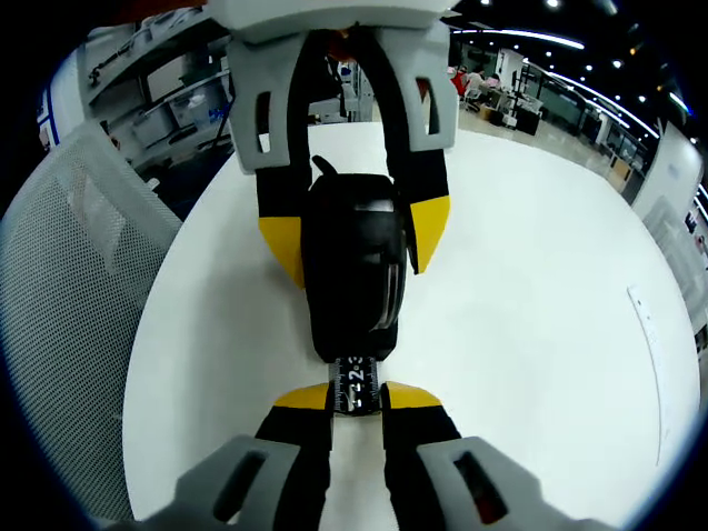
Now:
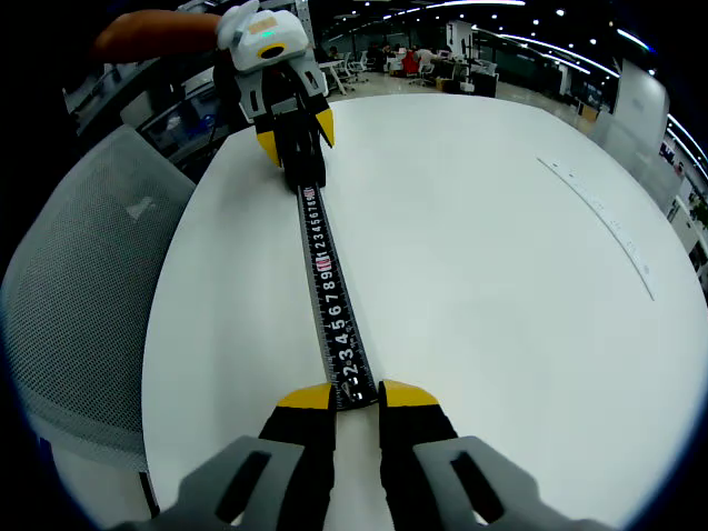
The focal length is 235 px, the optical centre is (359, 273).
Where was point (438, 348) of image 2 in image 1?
out of view
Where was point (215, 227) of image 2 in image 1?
[189, 364]
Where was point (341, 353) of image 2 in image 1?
moved
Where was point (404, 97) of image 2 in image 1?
[479, 138]
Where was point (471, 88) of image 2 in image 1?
[513, 122]
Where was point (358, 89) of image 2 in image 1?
hidden
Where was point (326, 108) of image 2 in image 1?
[437, 192]
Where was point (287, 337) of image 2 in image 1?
out of view
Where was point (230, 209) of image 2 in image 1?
[214, 332]
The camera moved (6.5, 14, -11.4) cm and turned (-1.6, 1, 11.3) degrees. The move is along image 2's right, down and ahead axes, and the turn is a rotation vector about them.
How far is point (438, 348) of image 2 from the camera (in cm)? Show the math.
Same point in image 1: out of view, so can't triangulate
Depth by eye ≈ 14.0 cm
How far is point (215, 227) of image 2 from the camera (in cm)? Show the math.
Same point in image 1: (189, 364)
Lens distortion: too large to triangulate
Depth by eye ≈ 24.0 cm
